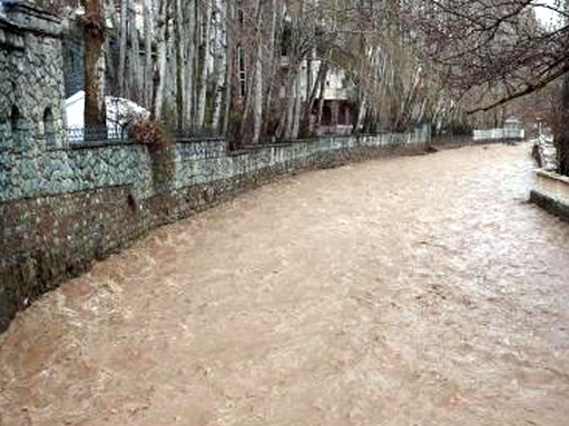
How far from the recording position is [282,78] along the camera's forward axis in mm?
29239

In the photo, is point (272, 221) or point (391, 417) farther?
point (272, 221)

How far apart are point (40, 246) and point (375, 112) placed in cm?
3369

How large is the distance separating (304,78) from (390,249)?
28.0 meters

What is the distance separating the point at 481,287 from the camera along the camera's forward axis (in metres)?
11.1

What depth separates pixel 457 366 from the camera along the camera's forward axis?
24.8ft

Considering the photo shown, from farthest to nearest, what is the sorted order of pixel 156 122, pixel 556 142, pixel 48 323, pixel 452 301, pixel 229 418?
1. pixel 556 142
2. pixel 156 122
3. pixel 452 301
4. pixel 48 323
5. pixel 229 418

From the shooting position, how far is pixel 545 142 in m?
38.5

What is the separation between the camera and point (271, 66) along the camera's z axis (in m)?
24.0

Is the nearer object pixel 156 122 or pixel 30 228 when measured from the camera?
pixel 30 228

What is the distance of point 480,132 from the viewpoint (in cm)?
7171

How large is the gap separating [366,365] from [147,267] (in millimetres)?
5405

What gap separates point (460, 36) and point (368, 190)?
1619 cm

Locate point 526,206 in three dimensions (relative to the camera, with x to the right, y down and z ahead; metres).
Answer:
(7.19, -0.20, 20.30)

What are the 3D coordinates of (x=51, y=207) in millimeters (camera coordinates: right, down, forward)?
(-3321, -80, 9579)

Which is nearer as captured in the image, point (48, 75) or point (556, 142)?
point (48, 75)

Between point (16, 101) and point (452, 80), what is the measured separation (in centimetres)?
575

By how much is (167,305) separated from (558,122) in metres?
15.3

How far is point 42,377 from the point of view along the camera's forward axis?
700cm

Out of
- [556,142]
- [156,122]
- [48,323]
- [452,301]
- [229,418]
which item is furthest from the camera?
[556,142]

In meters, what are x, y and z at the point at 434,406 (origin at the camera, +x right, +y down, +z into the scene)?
(1.45, 1.87, 6.55)

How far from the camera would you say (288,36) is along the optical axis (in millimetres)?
29214

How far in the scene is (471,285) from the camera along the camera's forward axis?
1121 cm
